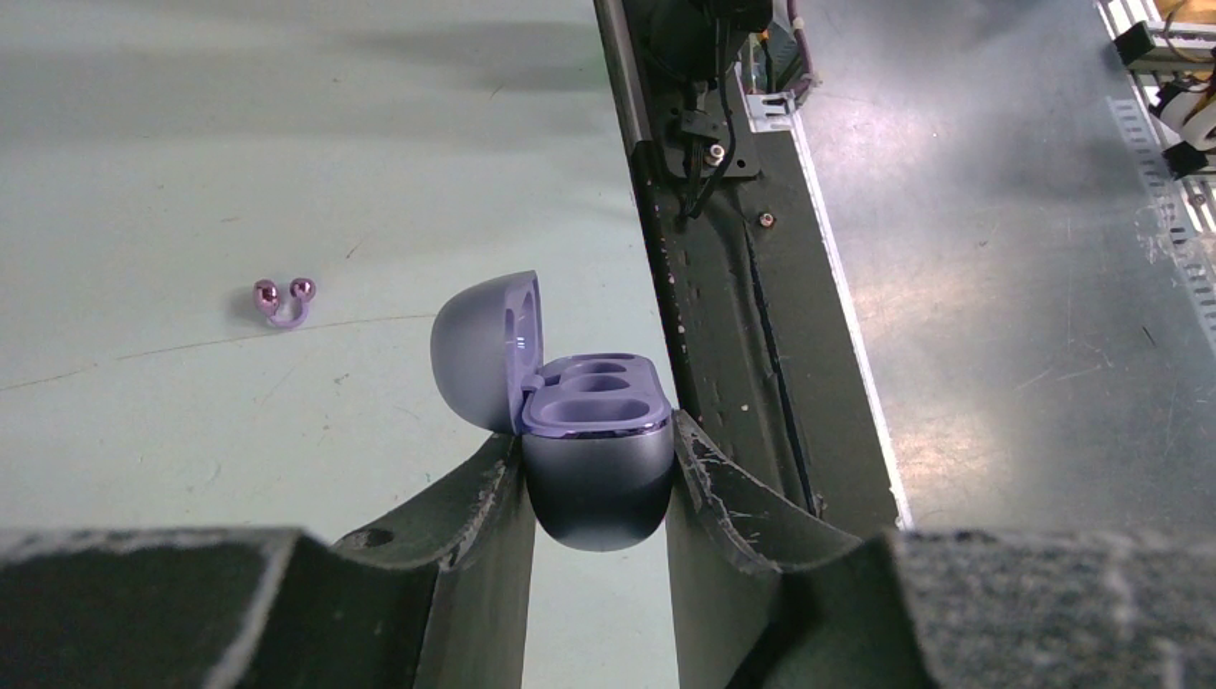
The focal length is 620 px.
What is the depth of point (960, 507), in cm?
39.6
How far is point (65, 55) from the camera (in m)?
0.328
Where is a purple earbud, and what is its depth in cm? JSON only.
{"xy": [267, 302], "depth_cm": 31.1}
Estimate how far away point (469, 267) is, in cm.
35.6
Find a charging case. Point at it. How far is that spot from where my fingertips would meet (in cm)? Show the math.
Where the fingertips would meet: pixel (605, 424), depth ≈ 14.9 cm
Charging case: pixel (584, 405), depth ≈ 11.1 cm
Ahead = object depth − fingertip depth = 11.1 − 14.9 = -3.8 cm
Right of the fingertips ≈ -0.3 cm
Down from the fingertips ≈ -0.8 cm
Straight-line distance = √(ahead² + right² + down²) = √((-3.8)² + (-0.3)² + (-0.8)²) = 3.9 cm
